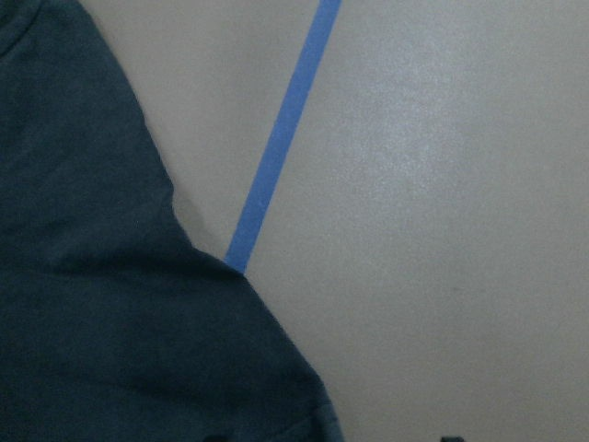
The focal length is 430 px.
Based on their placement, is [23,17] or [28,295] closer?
[28,295]

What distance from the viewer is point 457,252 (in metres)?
0.181

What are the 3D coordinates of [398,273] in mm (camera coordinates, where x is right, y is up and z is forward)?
(43, -22, 178)

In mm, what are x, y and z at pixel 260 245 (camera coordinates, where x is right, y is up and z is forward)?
(-15, -11, 180)

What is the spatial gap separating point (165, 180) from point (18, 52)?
9.2 centimetres

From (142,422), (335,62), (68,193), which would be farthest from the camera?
(335,62)

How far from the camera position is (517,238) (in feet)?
0.600

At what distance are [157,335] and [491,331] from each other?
0.133 meters

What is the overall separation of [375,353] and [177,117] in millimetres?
133

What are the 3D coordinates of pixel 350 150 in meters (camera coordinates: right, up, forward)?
(0.024, 0.031, 0.191)

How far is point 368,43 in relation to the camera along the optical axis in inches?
8.04

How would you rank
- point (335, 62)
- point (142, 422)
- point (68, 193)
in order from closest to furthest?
1. point (142, 422)
2. point (68, 193)
3. point (335, 62)

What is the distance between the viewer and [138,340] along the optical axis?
0.536 feet

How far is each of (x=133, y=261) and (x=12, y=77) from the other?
4.08 inches

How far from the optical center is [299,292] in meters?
0.175

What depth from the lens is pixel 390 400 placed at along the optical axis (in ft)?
0.543

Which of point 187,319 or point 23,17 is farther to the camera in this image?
point 23,17

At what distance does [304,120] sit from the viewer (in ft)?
0.636

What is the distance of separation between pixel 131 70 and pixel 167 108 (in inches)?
1.05

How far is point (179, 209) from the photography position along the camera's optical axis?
184 mm

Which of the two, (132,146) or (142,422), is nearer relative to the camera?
(142,422)

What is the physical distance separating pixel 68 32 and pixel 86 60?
0.016m

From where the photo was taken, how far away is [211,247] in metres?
0.180
